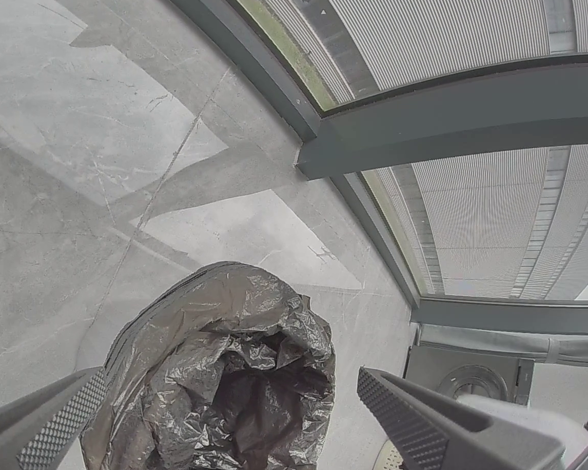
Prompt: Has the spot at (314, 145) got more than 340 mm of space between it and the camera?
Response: Yes.

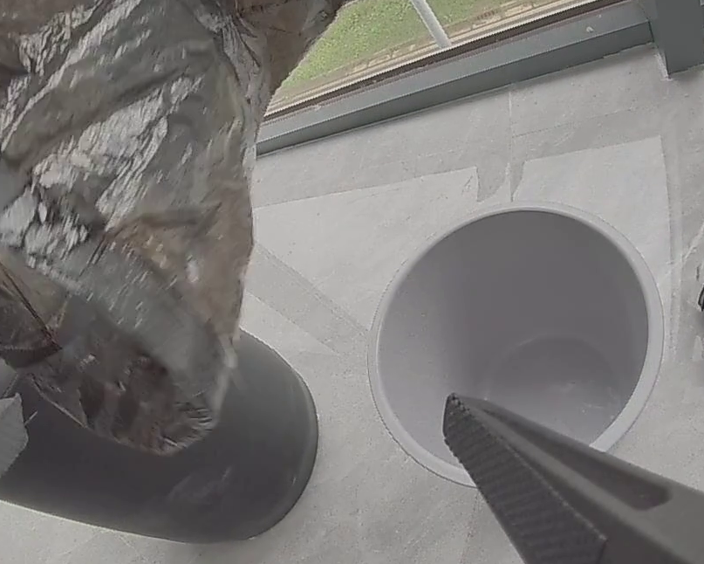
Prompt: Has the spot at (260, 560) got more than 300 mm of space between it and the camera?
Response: Yes.

